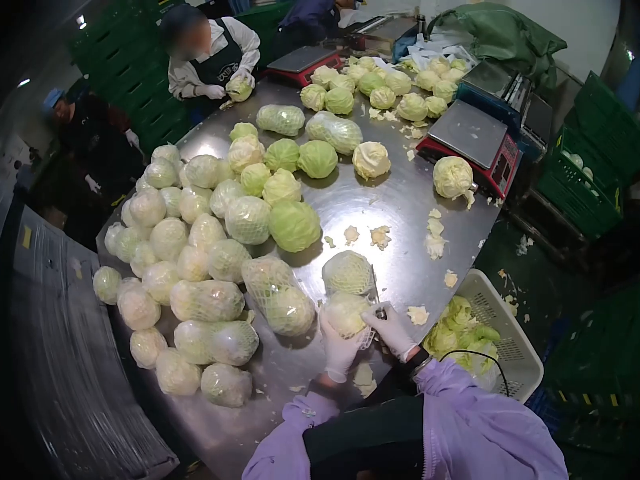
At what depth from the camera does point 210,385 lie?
0.438 meters

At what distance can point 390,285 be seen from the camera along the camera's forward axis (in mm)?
593

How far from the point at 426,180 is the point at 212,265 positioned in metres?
0.655

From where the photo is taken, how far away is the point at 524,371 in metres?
0.618

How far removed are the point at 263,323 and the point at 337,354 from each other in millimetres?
237

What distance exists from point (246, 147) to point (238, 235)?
30.6cm

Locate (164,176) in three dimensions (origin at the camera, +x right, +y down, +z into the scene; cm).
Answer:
(-54.1, -21.5, 70.5)

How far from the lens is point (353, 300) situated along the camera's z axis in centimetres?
50.2

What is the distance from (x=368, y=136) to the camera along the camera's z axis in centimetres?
83.3

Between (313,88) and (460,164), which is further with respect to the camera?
(313,88)

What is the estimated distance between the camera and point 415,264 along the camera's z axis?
601 millimetres

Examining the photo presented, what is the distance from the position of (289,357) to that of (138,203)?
2.035 feet

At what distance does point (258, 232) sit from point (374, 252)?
0.991 feet

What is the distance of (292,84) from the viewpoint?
3.224 feet

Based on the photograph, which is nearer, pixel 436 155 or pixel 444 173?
pixel 444 173

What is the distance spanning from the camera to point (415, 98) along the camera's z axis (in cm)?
72.6

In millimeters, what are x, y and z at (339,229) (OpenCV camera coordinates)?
(52, -29, 672)

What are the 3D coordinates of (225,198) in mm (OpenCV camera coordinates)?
(-270, -115, 655)

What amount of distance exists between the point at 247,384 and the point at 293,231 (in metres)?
0.381

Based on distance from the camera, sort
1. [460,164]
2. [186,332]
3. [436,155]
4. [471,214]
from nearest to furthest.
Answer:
[186,332]
[460,164]
[471,214]
[436,155]

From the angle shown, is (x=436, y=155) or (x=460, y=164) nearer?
(x=460, y=164)

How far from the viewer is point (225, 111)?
1.043 metres

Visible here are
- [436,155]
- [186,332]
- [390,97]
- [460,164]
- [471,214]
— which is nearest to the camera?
[186,332]
